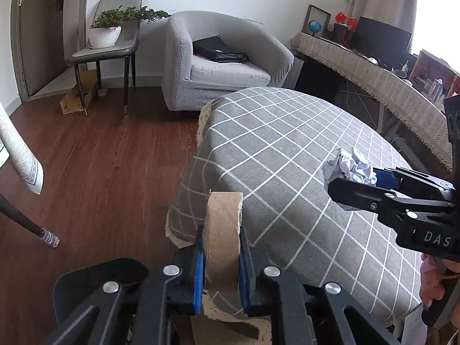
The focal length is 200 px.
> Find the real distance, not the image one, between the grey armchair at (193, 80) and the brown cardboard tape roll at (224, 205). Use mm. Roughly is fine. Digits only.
992
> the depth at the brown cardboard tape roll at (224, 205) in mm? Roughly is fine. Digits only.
109
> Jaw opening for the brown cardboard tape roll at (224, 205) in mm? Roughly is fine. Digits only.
18
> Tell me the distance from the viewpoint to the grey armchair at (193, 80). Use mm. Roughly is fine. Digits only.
939
